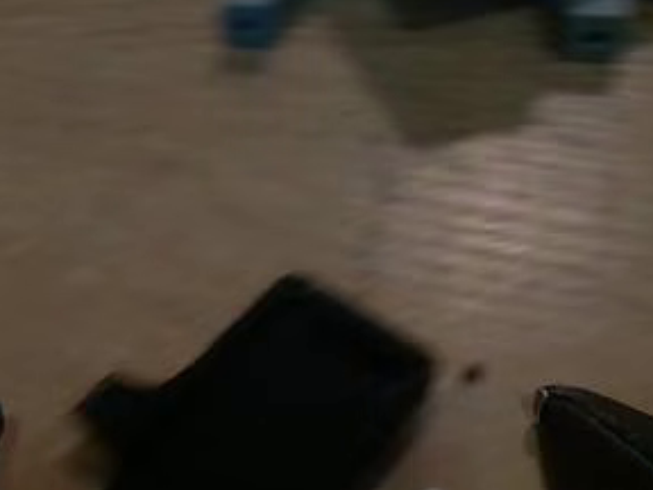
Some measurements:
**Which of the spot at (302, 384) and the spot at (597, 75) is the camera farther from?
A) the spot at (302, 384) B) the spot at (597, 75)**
B

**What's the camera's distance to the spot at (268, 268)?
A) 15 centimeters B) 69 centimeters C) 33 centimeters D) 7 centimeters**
A

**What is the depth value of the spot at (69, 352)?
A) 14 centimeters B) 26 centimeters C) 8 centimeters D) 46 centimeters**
A

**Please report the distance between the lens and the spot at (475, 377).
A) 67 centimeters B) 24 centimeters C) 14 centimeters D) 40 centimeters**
C

